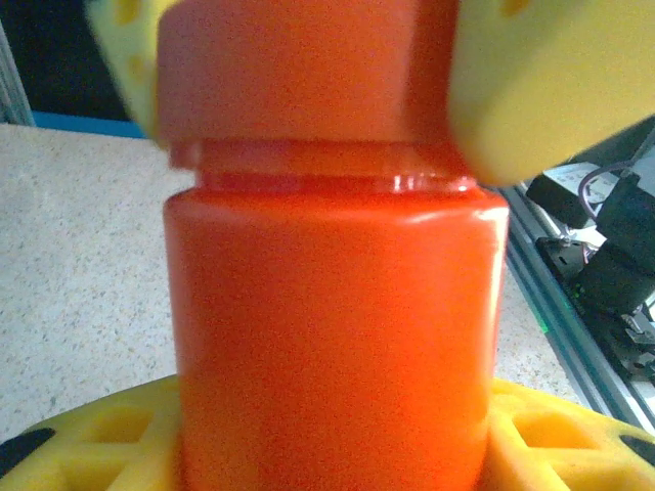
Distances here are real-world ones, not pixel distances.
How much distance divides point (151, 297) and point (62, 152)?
294 millimetres

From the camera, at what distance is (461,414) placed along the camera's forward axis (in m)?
0.057

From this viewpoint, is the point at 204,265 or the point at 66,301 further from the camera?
the point at 66,301

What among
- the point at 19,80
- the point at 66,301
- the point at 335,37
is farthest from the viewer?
the point at 19,80

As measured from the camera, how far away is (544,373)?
355 millimetres

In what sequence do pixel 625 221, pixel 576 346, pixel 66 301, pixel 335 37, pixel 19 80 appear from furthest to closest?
pixel 19 80, pixel 576 346, pixel 625 221, pixel 66 301, pixel 335 37

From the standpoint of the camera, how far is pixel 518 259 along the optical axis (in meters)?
0.498

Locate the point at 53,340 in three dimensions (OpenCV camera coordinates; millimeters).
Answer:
(-218, 76, 314)

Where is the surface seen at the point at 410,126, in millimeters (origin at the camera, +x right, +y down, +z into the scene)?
(10, -14, 46)

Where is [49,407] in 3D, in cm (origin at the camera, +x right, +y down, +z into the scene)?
(-19.4, 11.4, 27.5)

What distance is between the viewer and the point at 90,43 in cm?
54.5

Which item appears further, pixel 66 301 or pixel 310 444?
pixel 66 301

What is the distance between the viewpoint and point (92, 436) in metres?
0.063

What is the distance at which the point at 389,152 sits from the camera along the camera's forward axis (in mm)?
48

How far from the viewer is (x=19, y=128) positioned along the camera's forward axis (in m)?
0.545

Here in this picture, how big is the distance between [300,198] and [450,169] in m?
0.019

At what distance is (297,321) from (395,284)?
0.041 ft

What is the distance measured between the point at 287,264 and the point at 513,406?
0.165ft

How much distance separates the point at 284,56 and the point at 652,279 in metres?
0.467

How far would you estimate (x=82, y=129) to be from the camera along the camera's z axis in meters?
0.597

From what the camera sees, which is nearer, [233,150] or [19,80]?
[233,150]

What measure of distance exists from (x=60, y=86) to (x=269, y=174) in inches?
27.30

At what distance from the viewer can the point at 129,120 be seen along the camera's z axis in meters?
0.621
